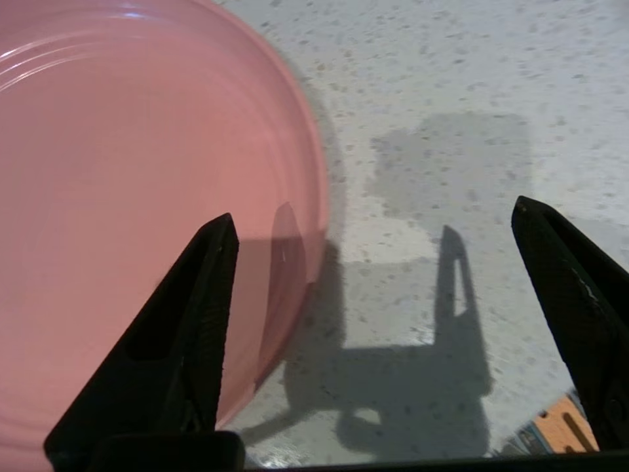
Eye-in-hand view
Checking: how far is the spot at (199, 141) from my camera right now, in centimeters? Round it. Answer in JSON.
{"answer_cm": 19}
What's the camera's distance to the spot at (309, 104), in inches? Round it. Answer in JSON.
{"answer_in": 8}
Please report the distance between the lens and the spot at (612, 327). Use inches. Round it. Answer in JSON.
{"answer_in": 3}
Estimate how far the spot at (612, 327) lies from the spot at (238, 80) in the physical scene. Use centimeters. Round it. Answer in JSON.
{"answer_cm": 17}
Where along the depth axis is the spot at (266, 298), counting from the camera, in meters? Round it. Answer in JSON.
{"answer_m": 0.17}
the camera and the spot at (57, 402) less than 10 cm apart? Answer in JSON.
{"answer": false}
